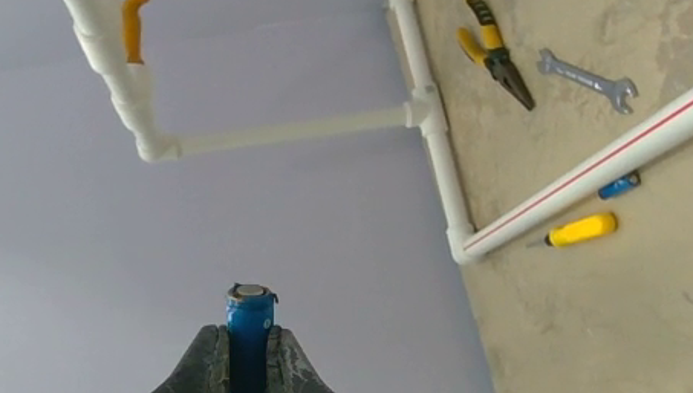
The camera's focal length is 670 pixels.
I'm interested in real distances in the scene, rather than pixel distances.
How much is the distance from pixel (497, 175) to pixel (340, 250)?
About 11.1 inches
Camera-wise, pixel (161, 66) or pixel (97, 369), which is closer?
Pixel (97, 369)
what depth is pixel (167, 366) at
About 34.4 inches
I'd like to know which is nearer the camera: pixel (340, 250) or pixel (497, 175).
Pixel (497, 175)
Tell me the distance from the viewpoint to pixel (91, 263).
About 35.9 inches
